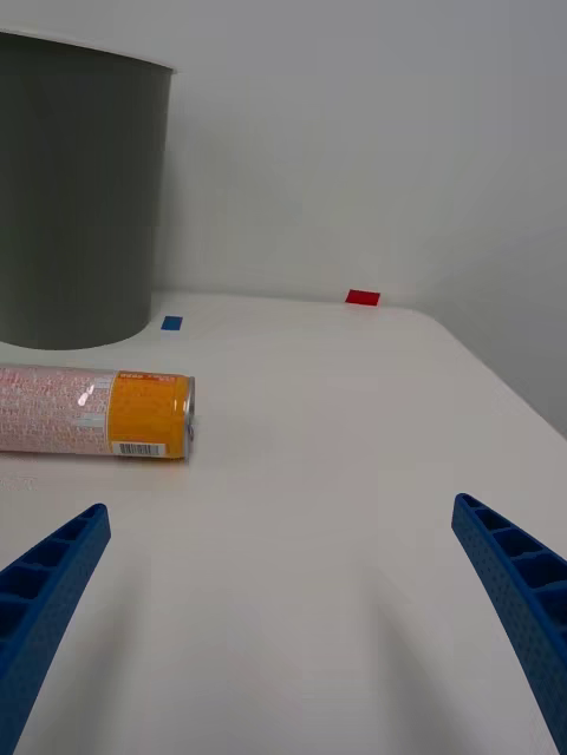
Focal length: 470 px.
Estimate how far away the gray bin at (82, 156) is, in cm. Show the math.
Physical size: about 22.4 cm
Opposite edges: (86, 48), (86, 346)
Size in the image = 346 - 48 = 298 px
Distance = focal length * physical size / size in the image = 470 * 22.4 / 298 = 35.3 cm
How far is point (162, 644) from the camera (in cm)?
19.4
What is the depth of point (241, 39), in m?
0.45
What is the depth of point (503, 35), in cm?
47.2
